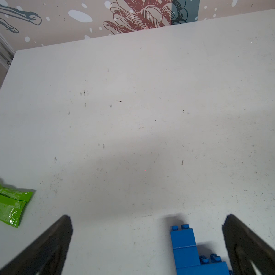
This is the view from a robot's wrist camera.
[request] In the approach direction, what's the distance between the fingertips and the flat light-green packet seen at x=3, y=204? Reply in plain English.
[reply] Moving straight along its axis, the tool tip reaches the level of the flat light-green packet seen at x=3, y=204 after 12.1 cm.
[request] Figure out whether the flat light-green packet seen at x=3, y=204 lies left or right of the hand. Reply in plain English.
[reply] Relative to my fingers, the flat light-green packet seen at x=3, y=204 is on my left.
